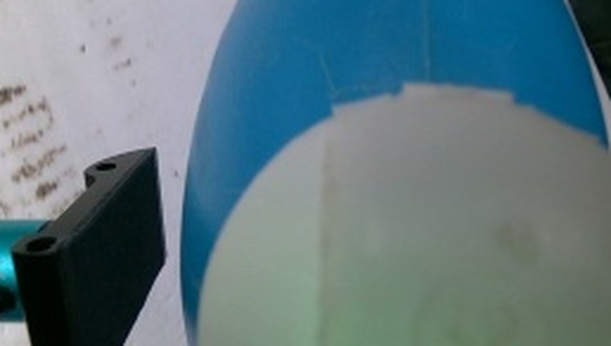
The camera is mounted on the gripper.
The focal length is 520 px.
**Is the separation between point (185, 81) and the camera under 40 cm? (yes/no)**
Yes.

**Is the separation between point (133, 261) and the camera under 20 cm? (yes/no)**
Yes.

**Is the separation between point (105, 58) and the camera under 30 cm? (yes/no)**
Yes.

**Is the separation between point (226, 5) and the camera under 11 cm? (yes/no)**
No.

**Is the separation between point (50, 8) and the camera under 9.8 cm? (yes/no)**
No.

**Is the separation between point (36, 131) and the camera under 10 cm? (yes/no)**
No.

